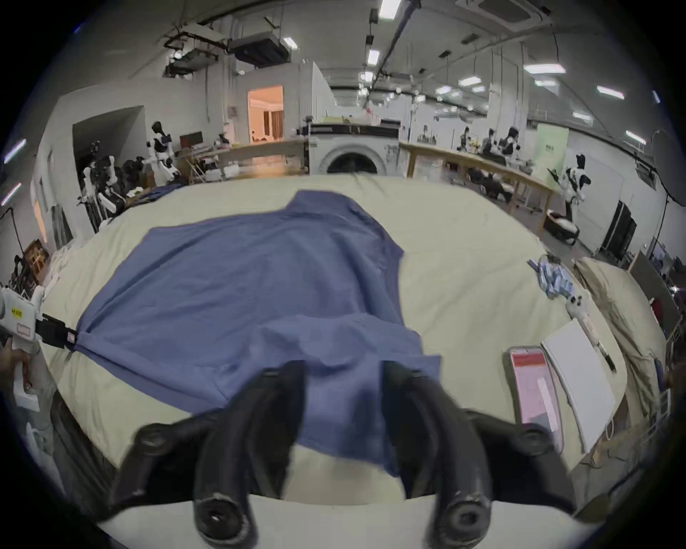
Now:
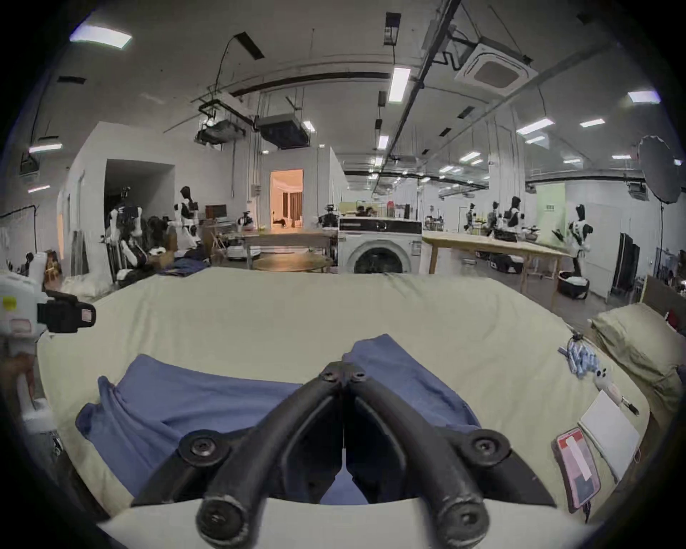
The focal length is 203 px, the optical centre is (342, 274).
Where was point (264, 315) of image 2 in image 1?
[219, 211]
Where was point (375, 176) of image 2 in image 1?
[365, 92]
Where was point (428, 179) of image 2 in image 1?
[423, 98]
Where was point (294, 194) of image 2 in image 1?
[275, 112]
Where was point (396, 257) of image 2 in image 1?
[371, 164]
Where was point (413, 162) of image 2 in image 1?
[407, 80]
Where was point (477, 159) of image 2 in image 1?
[478, 86]
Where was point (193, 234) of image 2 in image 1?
[169, 166]
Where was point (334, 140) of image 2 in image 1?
[318, 55]
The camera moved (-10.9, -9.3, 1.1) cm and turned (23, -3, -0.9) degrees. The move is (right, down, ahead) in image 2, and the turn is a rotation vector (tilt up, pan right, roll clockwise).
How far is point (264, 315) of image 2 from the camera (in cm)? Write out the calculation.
Same point in image 1: (219, 211)
Lens distortion: too large to triangulate
Depth ≈ 55.9 cm
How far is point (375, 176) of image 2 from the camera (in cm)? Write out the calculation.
Same point in image 1: (365, 92)
Lens distortion: too large to triangulate
Depth ≈ 794.6 cm
